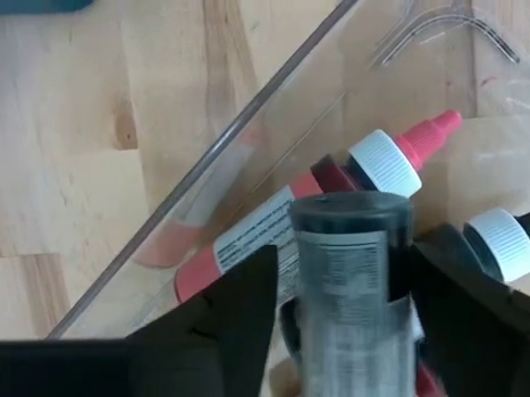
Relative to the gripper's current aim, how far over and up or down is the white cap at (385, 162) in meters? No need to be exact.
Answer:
Right: 0.01 m and up: 0.02 m
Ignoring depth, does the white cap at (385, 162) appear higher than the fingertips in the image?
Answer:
Yes
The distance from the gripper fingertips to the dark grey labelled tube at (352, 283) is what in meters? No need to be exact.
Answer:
0.02 m
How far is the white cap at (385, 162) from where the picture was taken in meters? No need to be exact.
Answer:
0.13 m
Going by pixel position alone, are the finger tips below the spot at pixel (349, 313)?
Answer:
No
